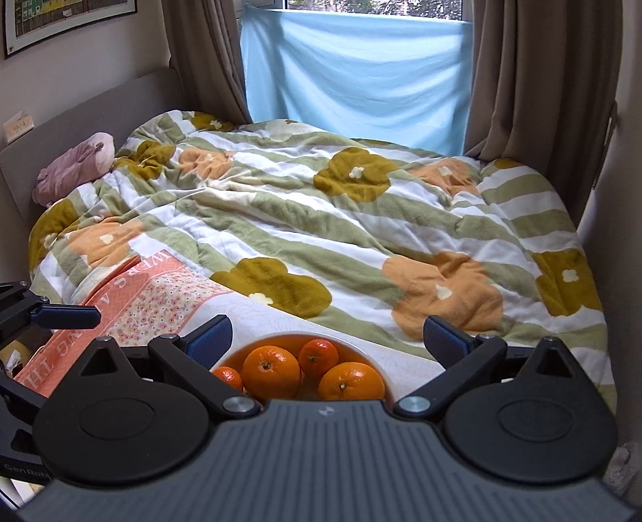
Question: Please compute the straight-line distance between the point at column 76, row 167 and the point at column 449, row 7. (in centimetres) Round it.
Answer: 164

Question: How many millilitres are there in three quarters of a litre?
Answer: 750 millilitres

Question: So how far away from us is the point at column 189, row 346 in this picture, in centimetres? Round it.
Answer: 9

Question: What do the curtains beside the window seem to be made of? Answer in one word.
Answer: Fabric

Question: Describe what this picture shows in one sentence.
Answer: Dark robot gripper parts are in front of a bowl of orange fruit, with a bed covered in a striped, flowery duvet and a curtained window behind.

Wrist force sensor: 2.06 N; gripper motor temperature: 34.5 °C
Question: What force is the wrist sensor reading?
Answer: 2.06 N

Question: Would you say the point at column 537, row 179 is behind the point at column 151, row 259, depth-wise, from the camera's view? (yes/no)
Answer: yes

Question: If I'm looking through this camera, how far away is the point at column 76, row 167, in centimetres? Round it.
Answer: 82

